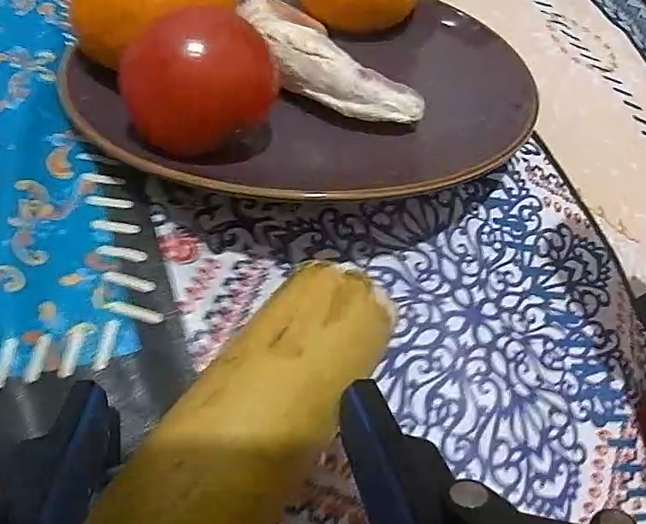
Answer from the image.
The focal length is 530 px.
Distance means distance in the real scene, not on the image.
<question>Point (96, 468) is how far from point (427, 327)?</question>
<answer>Around 4.2 in.</answer>
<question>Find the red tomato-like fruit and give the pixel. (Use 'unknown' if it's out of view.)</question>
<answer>(195, 78)</answer>
